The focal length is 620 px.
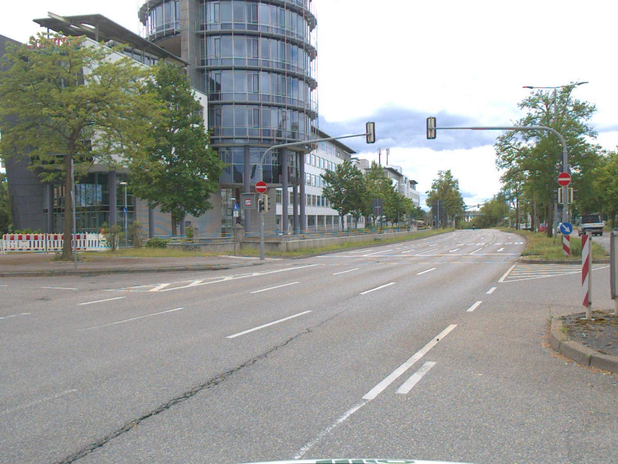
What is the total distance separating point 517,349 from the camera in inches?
313

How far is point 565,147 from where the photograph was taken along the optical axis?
116ft

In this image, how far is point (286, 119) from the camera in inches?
2655

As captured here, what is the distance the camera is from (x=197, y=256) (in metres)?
32.9

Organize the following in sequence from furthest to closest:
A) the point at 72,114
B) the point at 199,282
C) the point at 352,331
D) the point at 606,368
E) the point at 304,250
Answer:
the point at 304,250
the point at 72,114
the point at 199,282
the point at 352,331
the point at 606,368

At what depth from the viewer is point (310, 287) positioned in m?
17.5

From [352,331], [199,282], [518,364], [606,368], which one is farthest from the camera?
[199,282]

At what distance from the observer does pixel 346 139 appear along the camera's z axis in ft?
101

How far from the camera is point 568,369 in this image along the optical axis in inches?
269

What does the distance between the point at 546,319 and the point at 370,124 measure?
2118 centimetres

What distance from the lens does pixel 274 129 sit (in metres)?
66.5

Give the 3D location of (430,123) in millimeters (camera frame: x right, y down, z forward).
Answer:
(5759, -4878, 29249)

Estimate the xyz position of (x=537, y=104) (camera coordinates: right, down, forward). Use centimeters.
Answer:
(1683, -894, 4532)

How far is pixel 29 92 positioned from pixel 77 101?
156 inches

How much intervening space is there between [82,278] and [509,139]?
35.7 metres

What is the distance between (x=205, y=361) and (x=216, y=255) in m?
26.9

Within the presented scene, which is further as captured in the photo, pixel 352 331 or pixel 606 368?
pixel 352 331

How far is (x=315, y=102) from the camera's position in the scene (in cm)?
7202

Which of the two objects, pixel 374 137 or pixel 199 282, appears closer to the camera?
pixel 199 282

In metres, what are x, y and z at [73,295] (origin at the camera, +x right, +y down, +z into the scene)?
(-6.49, 1.68, 17.46)

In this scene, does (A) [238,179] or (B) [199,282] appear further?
(A) [238,179]

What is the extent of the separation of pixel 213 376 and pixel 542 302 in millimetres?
7935

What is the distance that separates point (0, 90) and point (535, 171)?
90.2 feet
